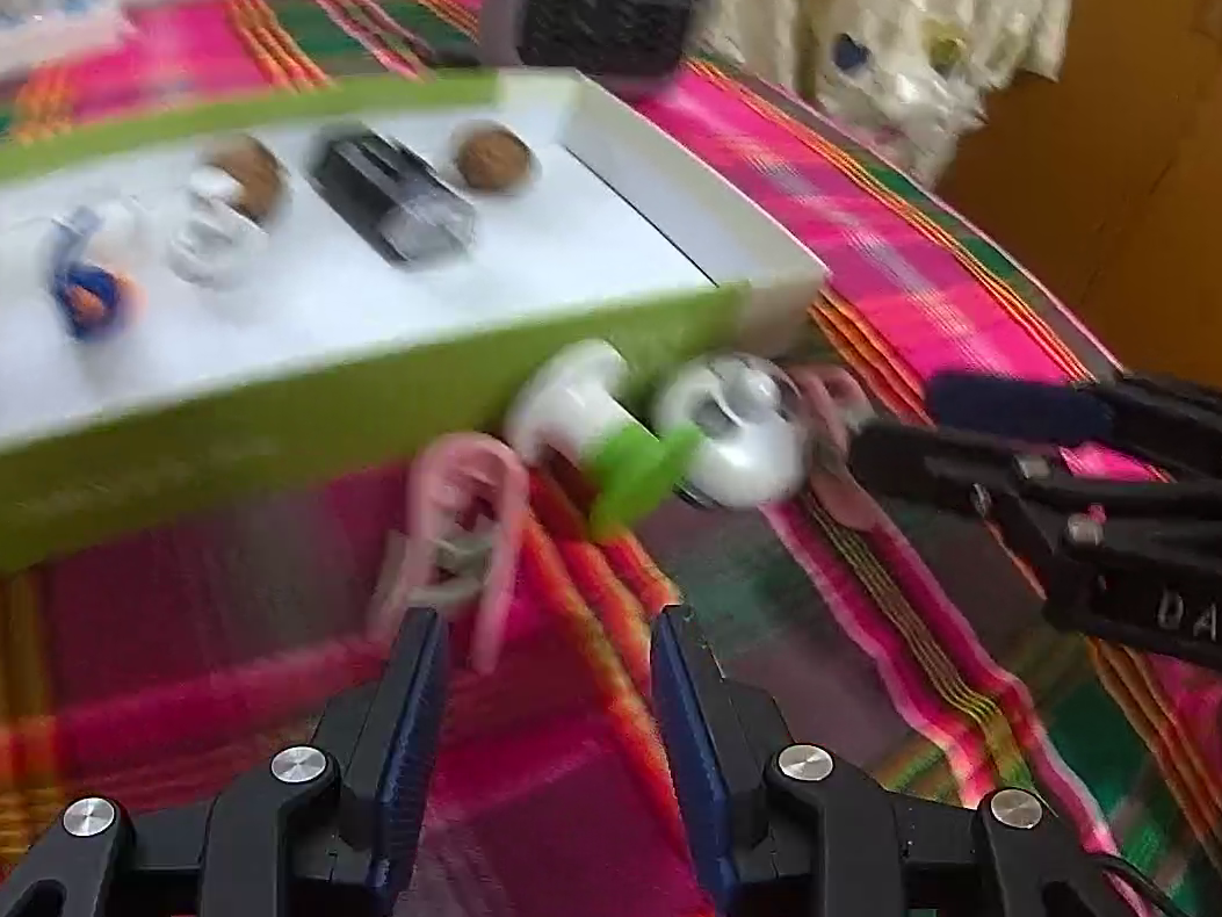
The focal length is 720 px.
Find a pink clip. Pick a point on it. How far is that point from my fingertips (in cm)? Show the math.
Where the fingertips would meet: pixel (547, 632), depth: about 13.1 cm
Pink clip: pixel (467, 470), depth: about 14.7 cm
Ahead = object depth - fingertip depth = 14.7 - 13.1 = 1.6 cm
Right of the fingertips: about -1.7 cm
Down from the fingertips: about -3.0 cm
Distance = sqrt(ahead^2 + right^2 + down^2) = sqrt(1.6^2 + (-1.7)^2 + (-3.0)^2) = 3.8 cm
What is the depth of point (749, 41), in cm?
70.2
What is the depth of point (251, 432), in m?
0.13
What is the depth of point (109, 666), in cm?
11.6
